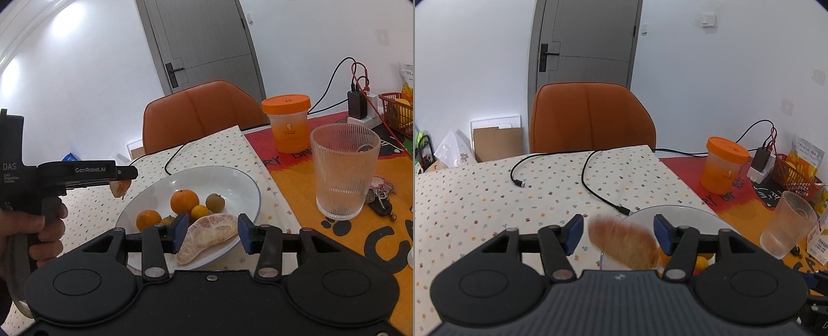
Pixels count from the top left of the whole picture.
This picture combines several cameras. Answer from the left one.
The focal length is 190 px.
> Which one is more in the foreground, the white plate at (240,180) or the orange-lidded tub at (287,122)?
white plate
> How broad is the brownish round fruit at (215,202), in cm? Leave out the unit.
3
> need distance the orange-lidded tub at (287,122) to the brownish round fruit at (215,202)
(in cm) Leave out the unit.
21
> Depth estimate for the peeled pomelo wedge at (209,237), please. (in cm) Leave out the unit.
21
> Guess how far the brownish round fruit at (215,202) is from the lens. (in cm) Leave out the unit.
26
